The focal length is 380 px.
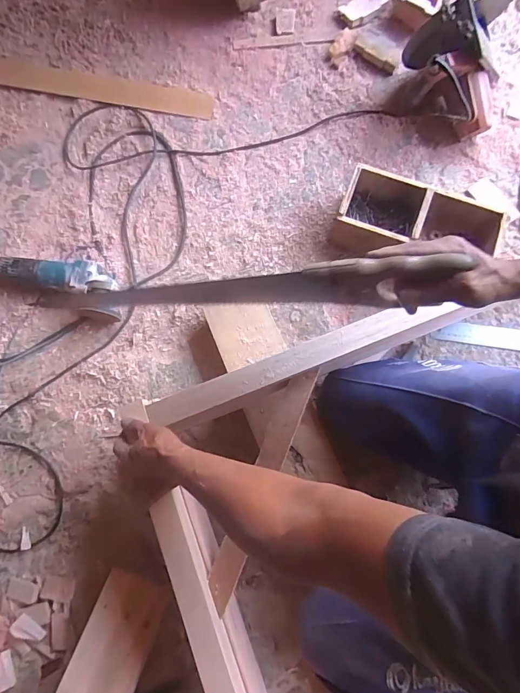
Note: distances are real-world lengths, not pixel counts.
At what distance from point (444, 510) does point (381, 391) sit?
0.940 feet

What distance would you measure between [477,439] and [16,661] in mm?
855

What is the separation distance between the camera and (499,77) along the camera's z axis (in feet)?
2.74

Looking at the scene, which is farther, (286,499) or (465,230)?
(465,230)

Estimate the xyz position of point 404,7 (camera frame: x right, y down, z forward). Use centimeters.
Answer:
(32.8, -76.8, 85.2)

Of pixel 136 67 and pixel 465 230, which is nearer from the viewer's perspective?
pixel 465 230

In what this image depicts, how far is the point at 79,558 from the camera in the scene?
0.70 meters

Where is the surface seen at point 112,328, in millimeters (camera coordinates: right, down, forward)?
(-309, -37, 785)

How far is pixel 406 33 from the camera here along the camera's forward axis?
0.87 meters

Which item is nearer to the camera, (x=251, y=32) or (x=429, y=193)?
(x=429, y=193)

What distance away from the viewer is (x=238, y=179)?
33.05 inches

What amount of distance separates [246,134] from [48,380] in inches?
27.11

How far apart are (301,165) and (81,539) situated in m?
0.89

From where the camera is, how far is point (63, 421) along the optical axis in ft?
2.46

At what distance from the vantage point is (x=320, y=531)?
0.28 m

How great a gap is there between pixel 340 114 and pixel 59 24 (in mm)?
694

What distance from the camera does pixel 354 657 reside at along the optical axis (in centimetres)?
48.7

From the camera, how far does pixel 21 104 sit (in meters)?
0.87

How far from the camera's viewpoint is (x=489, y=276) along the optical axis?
15.42 inches

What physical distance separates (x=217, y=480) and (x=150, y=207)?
65.6 centimetres

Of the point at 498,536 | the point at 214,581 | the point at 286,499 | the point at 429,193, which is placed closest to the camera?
the point at 498,536

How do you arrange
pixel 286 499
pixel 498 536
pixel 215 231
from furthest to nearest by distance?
pixel 215 231 > pixel 286 499 > pixel 498 536

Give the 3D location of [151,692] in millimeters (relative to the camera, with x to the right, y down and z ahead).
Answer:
(-187, 594, 645)
